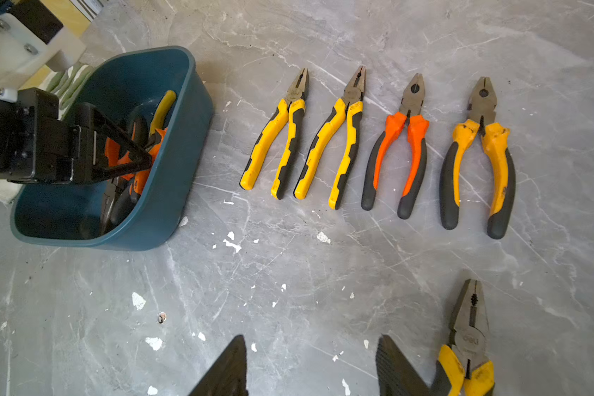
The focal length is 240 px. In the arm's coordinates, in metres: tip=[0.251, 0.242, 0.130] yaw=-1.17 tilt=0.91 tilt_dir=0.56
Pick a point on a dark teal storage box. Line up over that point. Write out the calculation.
Dark teal storage box: pixel (55, 212)
Going straight down, the gripper lands at: (336, 339)
Error right in the picture: about -0.309 m
Error up in the picture: about 0.117 m
Picture right, in the arm's axes = (cos(yaw), sin(yaw)) = (cos(-1.17), sin(-1.17)) = (0.390, -0.921)
Picture up, in the arm's axes = (-sin(yaw), cos(yaw)) = (0.921, 0.390)
Move = error right * picture right + error up * picture up = -0.309 * (0.390, -0.921) + 0.117 * (0.921, 0.390) = (-0.013, 0.330) m
Target = tip + move = (0.251, 0.242) + (-0.013, 0.330) = (0.238, 0.572) m
Length of the move = sqrt((-0.013)^2 + 0.330^2) = 0.330 m
Lined up already (within 0.02 m)? 0.330 >= 0.02, so no
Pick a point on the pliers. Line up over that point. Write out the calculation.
Pliers: pixel (481, 124)
Going straight down, the gripper lands at: (336, 339)
Error right in the picture: about 0.156 m
Error up in the picture: about 0.185 m
Picture right, in the arm's axes = (cos(yaw), sin(yaw)) = (cos(-1.17), sin(-1.17)) = (0.390, -0.921)
Picture up, in the arm's axes = (-sin(yaw), cos(yaw)) = (0.921, 0.390)
Move = error right * picture right + error up * picture up = 0.156 * (0.390, -0.921) + 0.185 * (0.921, 0.390) = (0.231, -0.072) m
Target = tip + move = (0.251, 0.242) + (0.231, -0.072) = (0.482, 0.170) m
Length of the move = sqrt(0.231^2 + (-0.072)^2) = 0.242 m
Lined up already (within 0.02 m)? 0.242 >= 0.02, so no
